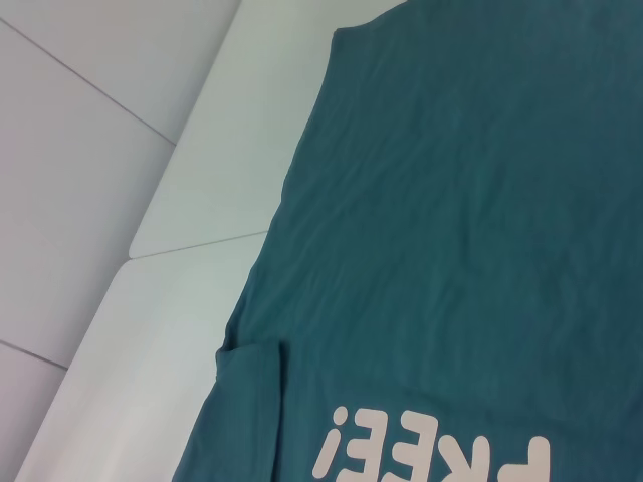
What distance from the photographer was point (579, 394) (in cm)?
32.8

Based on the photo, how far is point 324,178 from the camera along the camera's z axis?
618 millimetres

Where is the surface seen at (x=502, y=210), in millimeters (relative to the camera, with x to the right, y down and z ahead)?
(124, -24, 432)

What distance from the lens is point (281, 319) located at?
21.49 inches

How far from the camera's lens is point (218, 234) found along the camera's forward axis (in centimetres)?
72.8

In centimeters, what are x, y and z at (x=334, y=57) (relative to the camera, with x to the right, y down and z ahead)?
(0.8, -22.6, 74.2)

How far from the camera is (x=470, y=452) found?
356mm

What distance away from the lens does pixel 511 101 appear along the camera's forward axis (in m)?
0.482

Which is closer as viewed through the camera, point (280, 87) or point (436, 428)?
point (436, 428)

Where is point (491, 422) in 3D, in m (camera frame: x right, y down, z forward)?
(0.095, 0.104, 0.356)

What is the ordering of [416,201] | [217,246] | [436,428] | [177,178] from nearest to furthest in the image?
[436,428] → [416,201] → [217,246] → [177,178]

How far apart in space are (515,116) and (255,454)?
0.330m

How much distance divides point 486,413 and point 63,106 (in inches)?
30.51

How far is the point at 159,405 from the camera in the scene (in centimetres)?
62.6

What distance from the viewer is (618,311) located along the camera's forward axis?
0.336m

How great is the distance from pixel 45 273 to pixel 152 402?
1.086ft

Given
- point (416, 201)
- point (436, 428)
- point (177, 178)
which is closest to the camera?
point (436, 428)

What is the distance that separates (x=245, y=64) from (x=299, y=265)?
1.647 feet

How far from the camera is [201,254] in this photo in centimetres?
73.0

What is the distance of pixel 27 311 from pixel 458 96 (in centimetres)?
64.8

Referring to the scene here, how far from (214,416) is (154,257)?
34.7 cm

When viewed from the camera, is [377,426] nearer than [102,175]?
Yes

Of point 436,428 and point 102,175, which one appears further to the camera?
point 102,175
